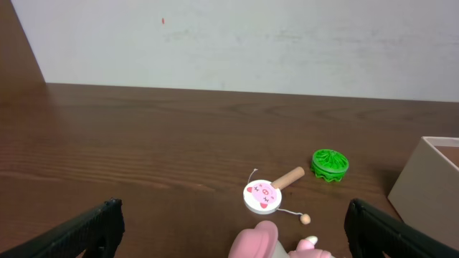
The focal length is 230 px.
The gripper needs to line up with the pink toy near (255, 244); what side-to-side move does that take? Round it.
Right 2 centimeters

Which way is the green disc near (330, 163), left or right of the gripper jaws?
Right

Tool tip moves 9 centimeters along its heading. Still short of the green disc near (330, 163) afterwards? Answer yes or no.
Yes

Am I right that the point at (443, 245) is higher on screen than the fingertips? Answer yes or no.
No

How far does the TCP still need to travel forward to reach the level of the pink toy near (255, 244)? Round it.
Approx. 7 centimeters

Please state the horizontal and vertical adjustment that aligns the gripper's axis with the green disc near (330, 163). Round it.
Right 15 centimeters, down 12 centimeters

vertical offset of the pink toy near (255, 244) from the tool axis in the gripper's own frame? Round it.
Down 11 centimeters

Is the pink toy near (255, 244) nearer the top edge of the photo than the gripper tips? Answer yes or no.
No

